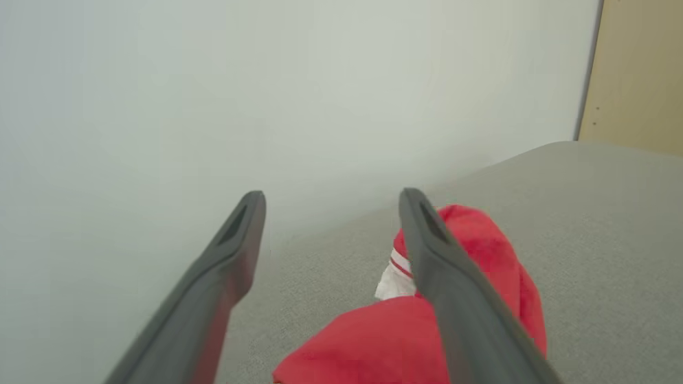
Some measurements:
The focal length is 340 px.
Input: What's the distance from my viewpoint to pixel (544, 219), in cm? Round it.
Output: Roughly 44 cm.
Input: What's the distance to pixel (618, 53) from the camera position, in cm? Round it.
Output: Roughly 123 cm.
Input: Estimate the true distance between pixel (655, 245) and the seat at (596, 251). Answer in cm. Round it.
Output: Roughly 8 cm.
